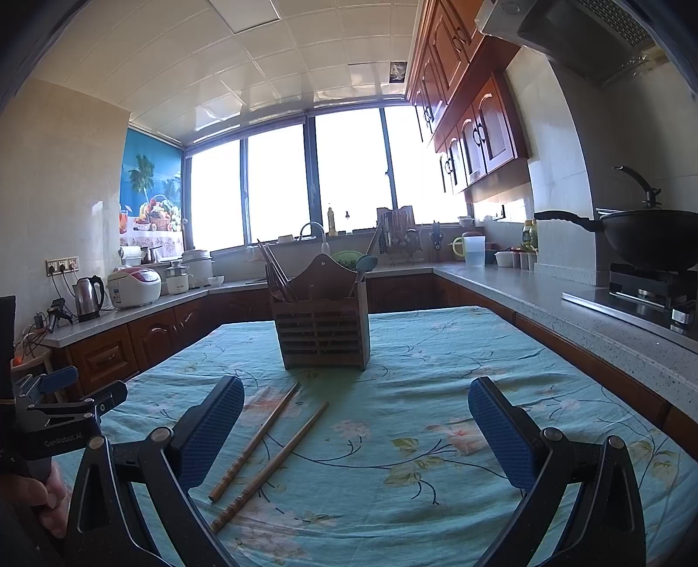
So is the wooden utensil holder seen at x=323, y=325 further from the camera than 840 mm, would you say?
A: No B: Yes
A: No
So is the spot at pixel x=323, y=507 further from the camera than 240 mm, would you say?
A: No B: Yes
A: No
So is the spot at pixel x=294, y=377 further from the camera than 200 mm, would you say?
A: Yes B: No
A: Yes
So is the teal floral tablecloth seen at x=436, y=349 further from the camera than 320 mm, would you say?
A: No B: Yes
B: Yes
